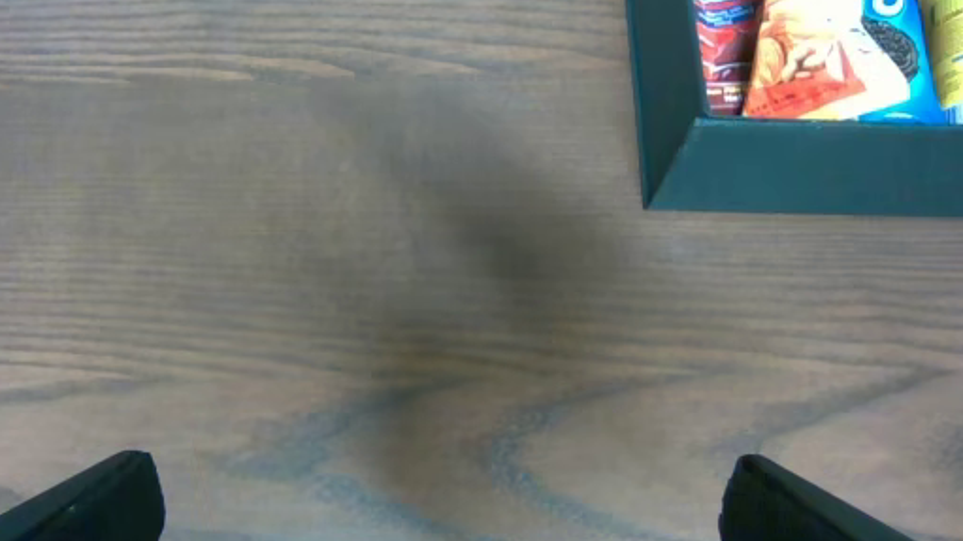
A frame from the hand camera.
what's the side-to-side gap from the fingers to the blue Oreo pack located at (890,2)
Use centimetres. 20.3 cm to the right
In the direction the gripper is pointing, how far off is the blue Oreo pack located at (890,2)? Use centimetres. 22.6 cm
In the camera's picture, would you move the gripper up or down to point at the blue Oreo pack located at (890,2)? Up
